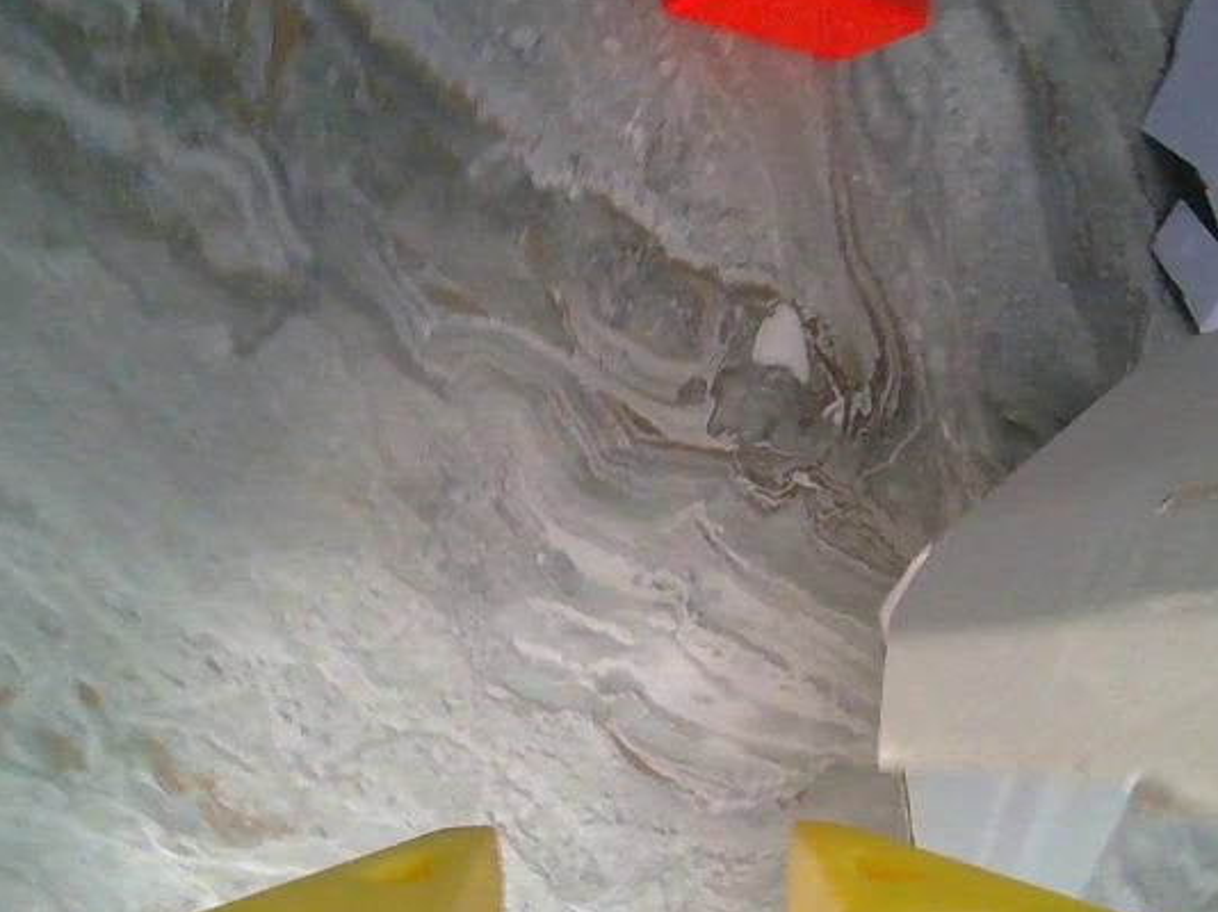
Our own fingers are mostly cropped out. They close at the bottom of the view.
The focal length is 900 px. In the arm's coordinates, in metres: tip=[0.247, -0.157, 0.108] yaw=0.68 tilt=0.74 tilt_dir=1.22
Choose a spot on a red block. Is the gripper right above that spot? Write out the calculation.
Red block: pixel (831, 23)
Going straight down, the gripper lands at: (323, 685)
Error right in the picture ≈ 0.116 m
Error up in the picture ≈ 0.144 m
Picture right, in the arm's axes = (cos(yaw), sin(yaw)) = (cos(0.68), sin(0.68)) = (0.778, 0.629)
Picture up, in the arm's axes = (-sin(yaw), cos(yaw)) = (-0.629, 0.778)
Move = error right × picture right + error up × picture up = 0.116 × (0.778, 0.629) + 0.144 × (-0.629, 0.778) = (0.000, 0.185) m
New position = tip + move = (0.247, -0.157) + (0.000, 0.185) = (0.247, 0.028) m
Distance to move = √(0.000² + 0.185²) = 0.185 m
Lined up (within 0.02 m)? 0.185 ≥ 0.02, so no
